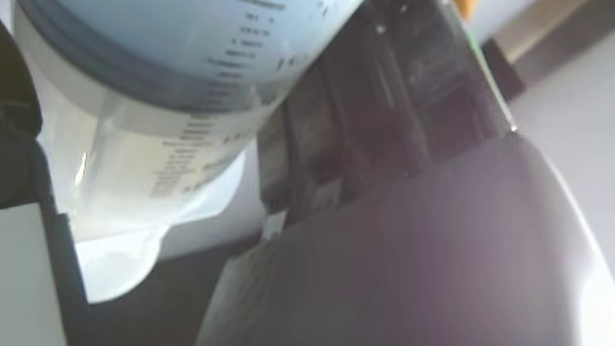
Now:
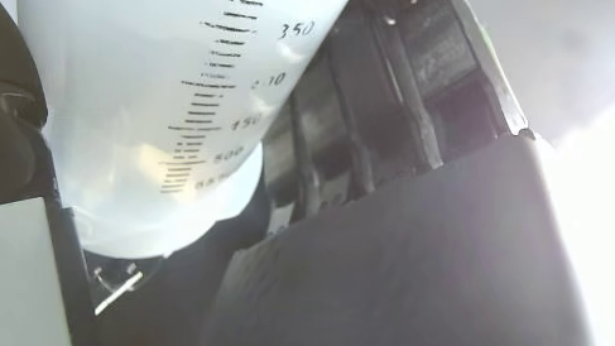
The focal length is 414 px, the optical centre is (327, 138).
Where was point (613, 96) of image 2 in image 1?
out of view
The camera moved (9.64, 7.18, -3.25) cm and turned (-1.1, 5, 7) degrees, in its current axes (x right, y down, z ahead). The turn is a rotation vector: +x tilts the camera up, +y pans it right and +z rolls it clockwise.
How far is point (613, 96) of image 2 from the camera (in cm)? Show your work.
Match in image 1: out of view, so can't triangulate
Estimated depth ≈ 43.4 cm
